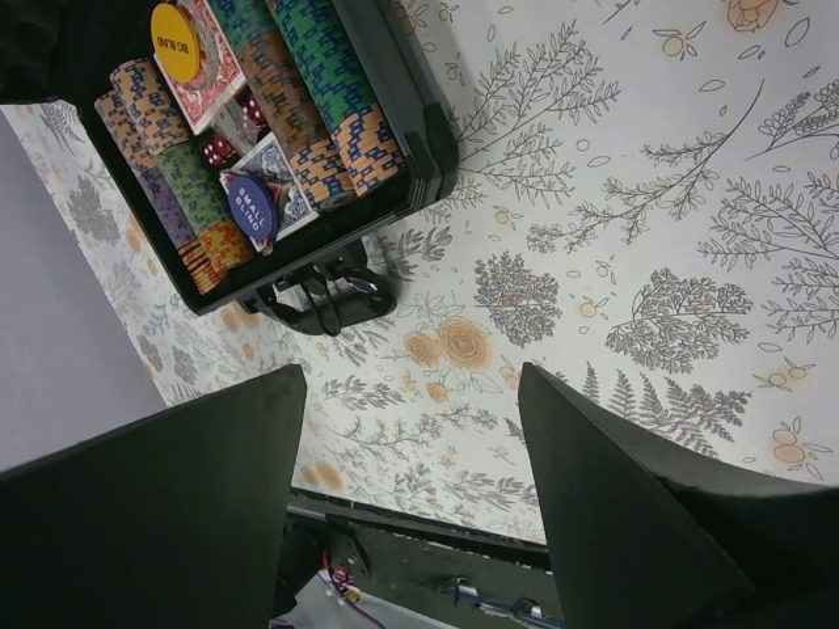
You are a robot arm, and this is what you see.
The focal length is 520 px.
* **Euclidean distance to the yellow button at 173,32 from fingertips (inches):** 12.7
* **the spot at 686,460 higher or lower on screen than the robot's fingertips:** lower
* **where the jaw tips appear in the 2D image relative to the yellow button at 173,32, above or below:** below
